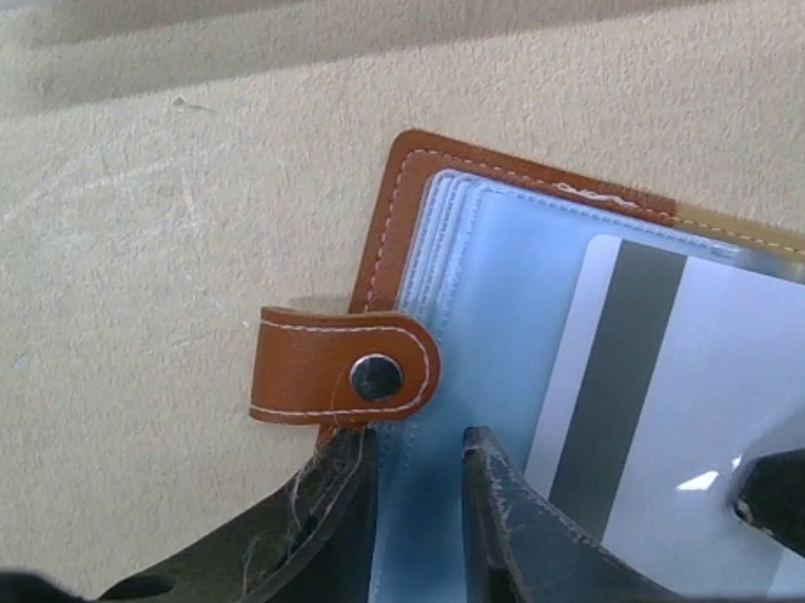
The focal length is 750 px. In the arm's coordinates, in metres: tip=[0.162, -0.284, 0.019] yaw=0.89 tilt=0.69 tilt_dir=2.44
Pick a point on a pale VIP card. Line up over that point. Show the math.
Pale VIP card: pixel (704, 345)
Where the gripper would land: (419, 436)
Error right in the image ≈ 0.057 m
Error up in the image ≈ 0.019 m
Image right, in the arm's axes = (cos(yaw), sin(yaw)) = (cos(0.89), sin(0.89)) = (0.629, 0.777)
Image up, in the arm's axes = (-sin(yaw), cos(yaw)) = (-0.777, 0.629)
Move = error right × image right + error up × image up = 0.057 × (0.629, 0.777) + 0.019 × (-0.777, 0.629) = (0.021, 0.056) m
Goal = tip + move = (0.162, -0.284) + (0.021, 0.056) = (0.183, -0.228) m
Distance to move = √(0.021² + 0.056²) = 0.060 m
Lined up before moving (within 0.02 m)? 0.060 ≥ 0.02, so no
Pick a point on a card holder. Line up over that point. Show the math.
Card holder: pixel (490, 220)
Where the gripper would land: (419, 436)
Error right in the image ≈ 0.013 m
Error up in the image ≈ 0.044 m
Image right, in the arm's axes = (cos(yaw), sin(yaw)) = (cos(0.89), sin(0.89)) = (0.629, 0.777)
Image up, in the arm's axes = (-sin(yaw), cos(yaw)) = (-0.777, 0.629)
Move = error right × image right + error up × image up = 0.013 × (0.629, 0.777) + 0.044 × (-0.777, 0.629) = (-0.026, 0.038) m
Goal = tip + move = (0.162, -0.284) + (-0.026, 0.038) = (0.136, -0.246) m
Distance to move = √((-0.026)² + 0.038²) = 0.046 m
Lined up before moving (within 0.02 m)? 0.046 ≥ 0.02, so no
